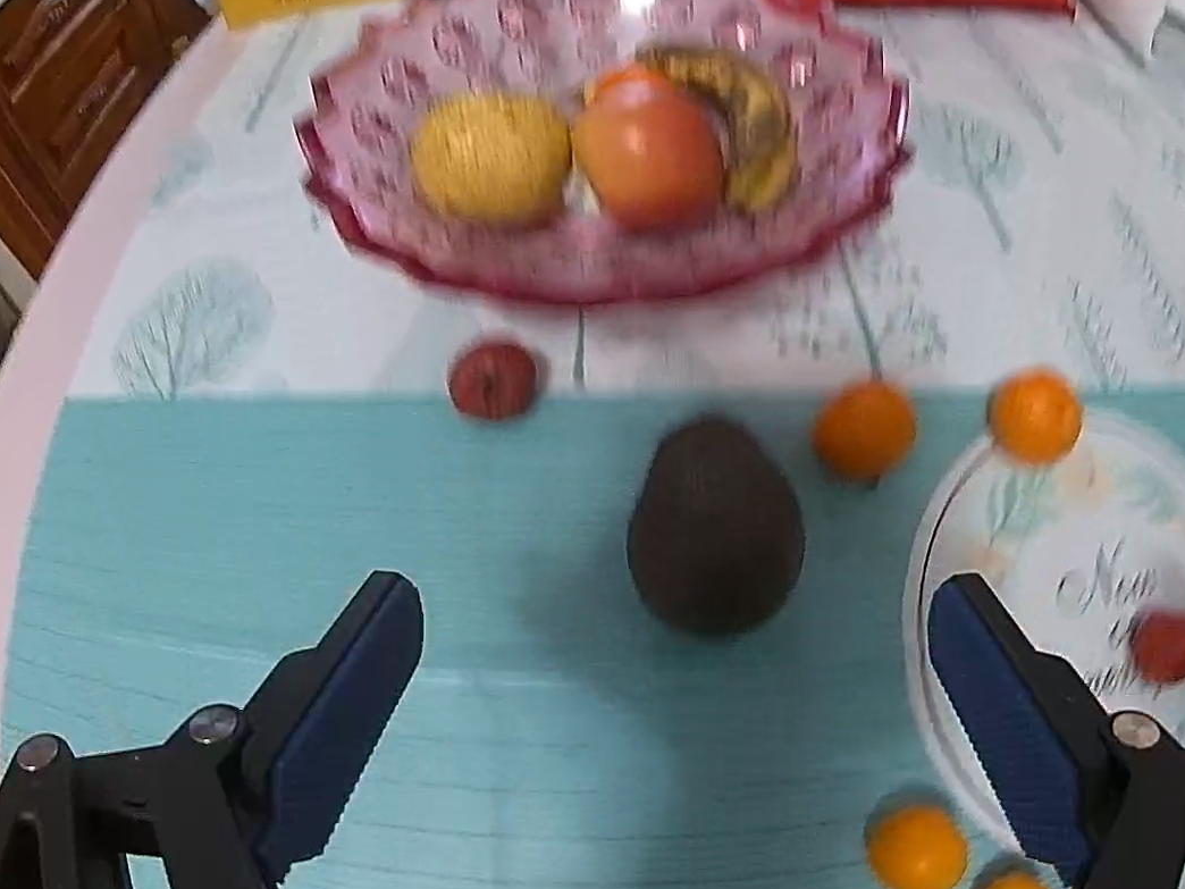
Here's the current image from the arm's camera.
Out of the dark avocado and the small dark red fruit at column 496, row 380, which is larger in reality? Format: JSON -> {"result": "dark avocado"}
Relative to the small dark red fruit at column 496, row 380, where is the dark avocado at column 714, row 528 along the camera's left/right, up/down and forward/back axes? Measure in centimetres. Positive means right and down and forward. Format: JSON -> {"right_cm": 7.7, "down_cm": 4.5, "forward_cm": -5.2}
